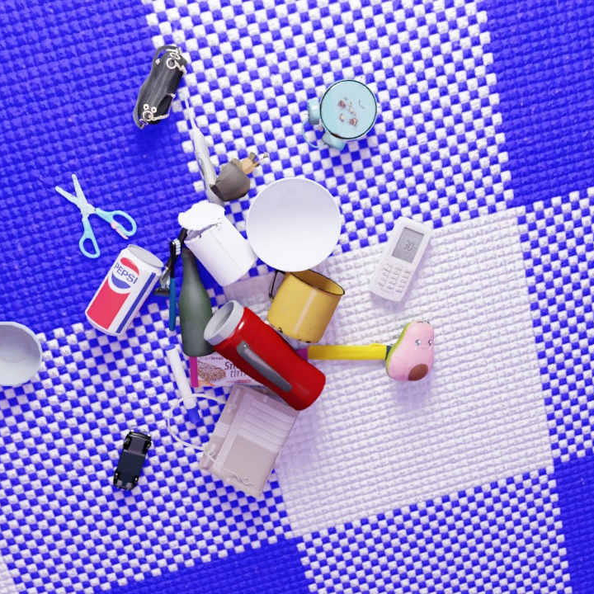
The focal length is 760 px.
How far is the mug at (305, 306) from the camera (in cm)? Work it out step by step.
Edges: (318, 272), (286, 337)
Physical size parallel to the image plane: about 11.5 cm
Size in pixels = sqrt((318 - 286)^2 + (337 - 272)^2) = 72 px
Depth = focal length * physical size / size in pixels = 760 * 11.5 / 72 = 121.4 cm
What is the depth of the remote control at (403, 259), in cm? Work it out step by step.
Edges: (416, 221), (383, 298)
Physical size parallel to the image plane: about 13.7 cm
Size in pixels = sqrt((416 - 383)^2 + (298 - 221)^2) = 84 px
Depth = focal length * physical size / size in pixels = 760 * 13.7 / 84 = 124.0 cm
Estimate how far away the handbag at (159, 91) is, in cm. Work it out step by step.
Edges: (176, 46), (142, 128)
Physical size parallel to the image plane: about 12.8 cm
Size in pixels = sqrt((176 - 142)^2 + (128 - 46)^2) = 89 px
Depth = focal length * physical size / size in pixels = 760 * 12.8 / 89 = 109.3 cm
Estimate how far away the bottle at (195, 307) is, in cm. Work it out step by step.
Edges: (189, 248), (195, 356)
Physical size parallel to the image plane: about 17.3 cm
Size in pixels = sqrt((195 - 189)^2 + (356 - 248)^2) = 108 px
Depth = focal length * physical size / size in pixels = 760 * 17.3 / 108 = 121.7 cm
